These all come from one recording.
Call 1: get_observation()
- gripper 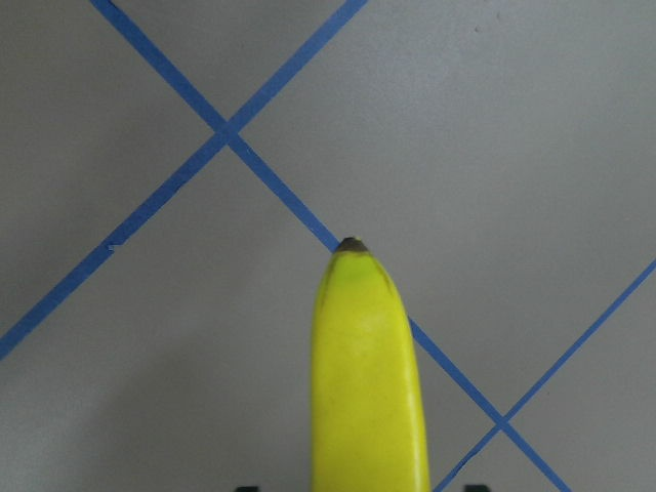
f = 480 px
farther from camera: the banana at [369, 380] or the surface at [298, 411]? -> surface at [298, 411]
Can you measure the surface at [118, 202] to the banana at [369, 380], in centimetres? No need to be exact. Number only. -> 22
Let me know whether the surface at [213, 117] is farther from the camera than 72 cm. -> No.
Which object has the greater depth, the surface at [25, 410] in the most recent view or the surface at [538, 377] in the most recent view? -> surface at [538, 377] in the most recent view
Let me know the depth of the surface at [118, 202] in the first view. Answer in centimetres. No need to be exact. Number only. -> 30
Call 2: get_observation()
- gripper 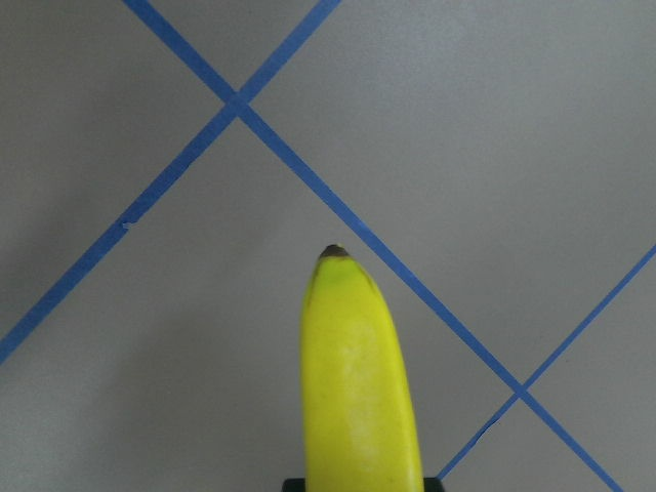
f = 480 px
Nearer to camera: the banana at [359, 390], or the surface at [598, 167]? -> banana at [359, 390]
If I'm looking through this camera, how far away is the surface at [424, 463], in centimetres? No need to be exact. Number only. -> 48
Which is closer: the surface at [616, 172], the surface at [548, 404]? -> surface at [616, 172]
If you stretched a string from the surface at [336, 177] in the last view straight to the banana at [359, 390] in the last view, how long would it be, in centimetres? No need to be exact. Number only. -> 22
